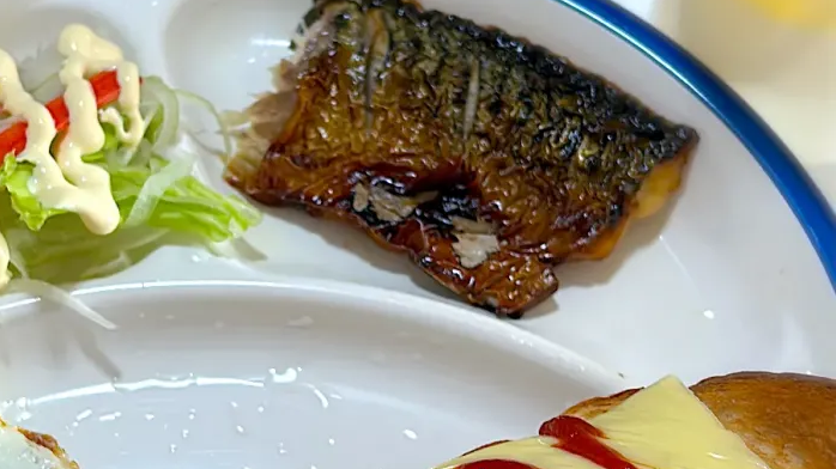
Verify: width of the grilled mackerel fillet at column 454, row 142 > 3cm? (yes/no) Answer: yes
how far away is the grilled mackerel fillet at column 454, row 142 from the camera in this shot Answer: I'd say 393mm.
